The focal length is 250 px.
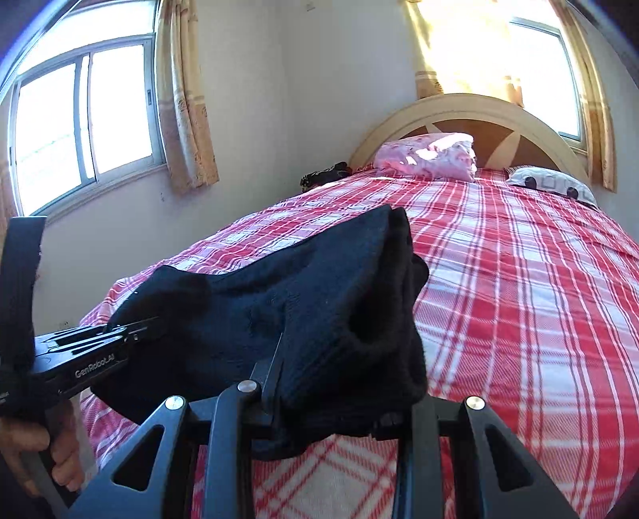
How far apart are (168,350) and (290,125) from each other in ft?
6.93

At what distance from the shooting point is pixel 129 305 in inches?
6.73

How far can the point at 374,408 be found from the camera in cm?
6.8

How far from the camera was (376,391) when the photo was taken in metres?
0.07

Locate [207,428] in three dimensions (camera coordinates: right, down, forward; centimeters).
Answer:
(-3.6, 4.9, 6.1)

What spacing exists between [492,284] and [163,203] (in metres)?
1.53

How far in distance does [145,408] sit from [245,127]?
1.82 m

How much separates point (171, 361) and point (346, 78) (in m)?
2.07

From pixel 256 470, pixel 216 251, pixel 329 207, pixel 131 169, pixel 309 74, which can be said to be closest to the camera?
pixel 256 470

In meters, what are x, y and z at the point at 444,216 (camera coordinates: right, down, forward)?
(0.315, -0.149, 0.565)

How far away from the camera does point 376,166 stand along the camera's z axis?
1250 mm

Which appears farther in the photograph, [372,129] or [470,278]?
[372,129]

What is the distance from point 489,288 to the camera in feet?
0.96

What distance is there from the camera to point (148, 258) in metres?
1.17

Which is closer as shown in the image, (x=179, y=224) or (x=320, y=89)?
(x=179, y=224)

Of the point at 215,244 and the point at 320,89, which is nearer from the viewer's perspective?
the point at 215,244

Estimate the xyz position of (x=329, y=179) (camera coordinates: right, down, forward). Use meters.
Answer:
(0.052, -0.657, 1.607)

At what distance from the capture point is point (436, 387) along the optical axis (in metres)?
0.19

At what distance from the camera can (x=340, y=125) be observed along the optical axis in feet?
5.51

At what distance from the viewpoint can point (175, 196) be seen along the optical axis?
48.29 inches

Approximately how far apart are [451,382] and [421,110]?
173.9cm

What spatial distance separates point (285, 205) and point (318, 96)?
1.44 meters

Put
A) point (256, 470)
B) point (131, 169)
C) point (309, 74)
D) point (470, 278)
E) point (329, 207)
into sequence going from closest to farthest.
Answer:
point (256, 470), point (470, 278), point (329, 207), point (131, 169), point (309, 74)
